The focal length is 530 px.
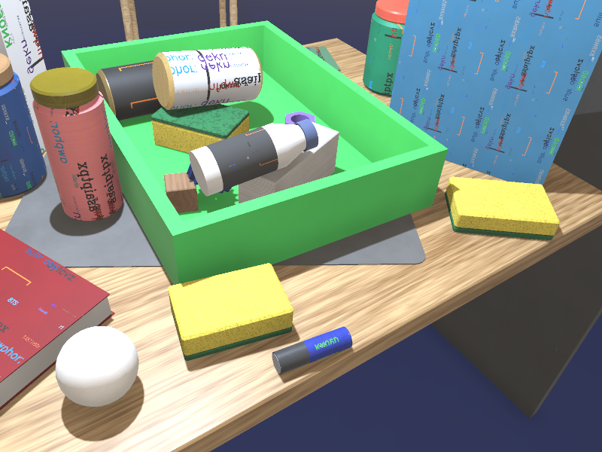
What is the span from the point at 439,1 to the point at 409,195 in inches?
8.44

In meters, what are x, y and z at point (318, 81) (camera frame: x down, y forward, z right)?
(-0.192, 0.706, 0.024)

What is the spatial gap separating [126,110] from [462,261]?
44.5cm

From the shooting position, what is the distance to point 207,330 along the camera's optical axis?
1.360 ft

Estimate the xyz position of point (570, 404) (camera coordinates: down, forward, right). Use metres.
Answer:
(0.377, 1.120, 0.572)

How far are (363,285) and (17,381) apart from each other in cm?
29.6

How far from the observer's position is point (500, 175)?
650 mm

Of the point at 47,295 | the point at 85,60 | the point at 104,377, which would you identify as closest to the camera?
the point at 104,377

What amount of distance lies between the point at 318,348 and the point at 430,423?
75.2 cm

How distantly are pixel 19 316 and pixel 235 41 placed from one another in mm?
518

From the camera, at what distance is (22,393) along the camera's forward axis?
0.40 metres

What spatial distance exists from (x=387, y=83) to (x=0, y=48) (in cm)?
50.1

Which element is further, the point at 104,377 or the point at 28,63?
the point at 28,63

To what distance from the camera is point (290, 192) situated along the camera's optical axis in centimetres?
47.9

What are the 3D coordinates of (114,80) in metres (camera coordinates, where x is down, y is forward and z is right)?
(-0.178, 0.651, -0.229)

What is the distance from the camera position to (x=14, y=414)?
1.258 feet

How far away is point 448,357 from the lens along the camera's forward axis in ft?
3.92

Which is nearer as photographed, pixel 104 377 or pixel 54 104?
pixel 104 377

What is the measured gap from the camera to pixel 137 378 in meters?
0.41

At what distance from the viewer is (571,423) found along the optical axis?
3.562 ft

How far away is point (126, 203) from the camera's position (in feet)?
1.87

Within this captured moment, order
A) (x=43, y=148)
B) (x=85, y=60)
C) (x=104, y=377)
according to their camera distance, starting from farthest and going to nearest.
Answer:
(x=85, y=60) > (x=43, y=148) > (x=104, y=377)
